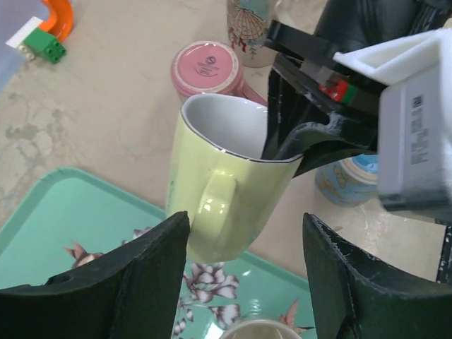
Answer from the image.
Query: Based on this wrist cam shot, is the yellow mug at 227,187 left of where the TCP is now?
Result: yes
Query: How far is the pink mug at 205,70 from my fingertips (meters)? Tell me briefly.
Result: My estimate: 0.264 m.
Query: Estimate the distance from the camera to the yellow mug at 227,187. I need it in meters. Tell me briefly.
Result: 0.167 m or so.
